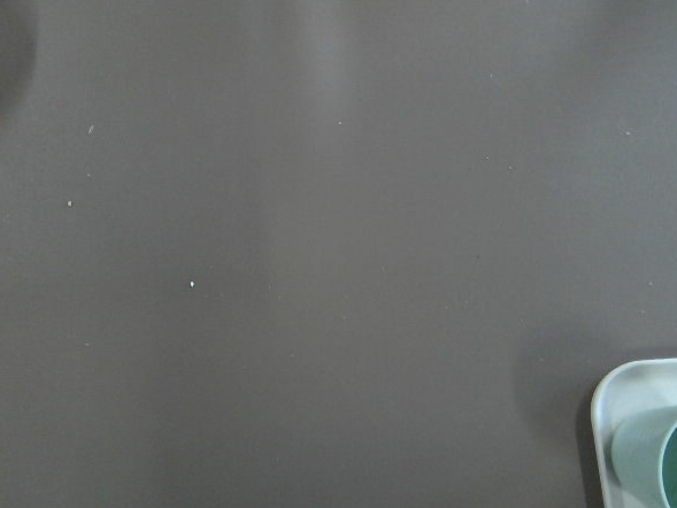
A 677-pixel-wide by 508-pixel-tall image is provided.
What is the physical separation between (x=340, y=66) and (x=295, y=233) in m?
0.135

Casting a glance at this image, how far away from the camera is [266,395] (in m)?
0.356

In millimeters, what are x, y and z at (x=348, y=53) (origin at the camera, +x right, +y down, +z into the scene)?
(8, -153, 409)

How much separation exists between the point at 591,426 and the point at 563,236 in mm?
126

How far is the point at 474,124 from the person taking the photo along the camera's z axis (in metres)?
0.389

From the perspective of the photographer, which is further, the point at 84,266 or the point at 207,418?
the point at 84,266

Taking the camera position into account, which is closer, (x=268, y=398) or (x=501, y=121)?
(x=268, y=398)

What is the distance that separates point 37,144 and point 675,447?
0.491m

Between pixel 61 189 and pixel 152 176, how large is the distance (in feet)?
0.228

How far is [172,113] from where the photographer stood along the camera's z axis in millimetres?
409

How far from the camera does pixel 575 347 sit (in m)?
0.349

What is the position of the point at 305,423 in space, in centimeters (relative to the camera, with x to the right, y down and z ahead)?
(-2.2, 11.1, 35.0)

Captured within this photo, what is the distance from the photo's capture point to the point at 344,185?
0.385m

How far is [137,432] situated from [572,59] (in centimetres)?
40.7

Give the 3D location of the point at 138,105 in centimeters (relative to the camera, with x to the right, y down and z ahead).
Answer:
(-15.3, -11.4, 41.2)

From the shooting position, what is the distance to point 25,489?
0.354m

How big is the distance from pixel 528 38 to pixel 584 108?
0.069 meters

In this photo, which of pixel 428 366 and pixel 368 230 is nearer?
pixel 428 366

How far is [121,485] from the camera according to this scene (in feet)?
1.149

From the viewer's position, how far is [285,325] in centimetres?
36.6

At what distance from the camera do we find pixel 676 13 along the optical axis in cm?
39.7
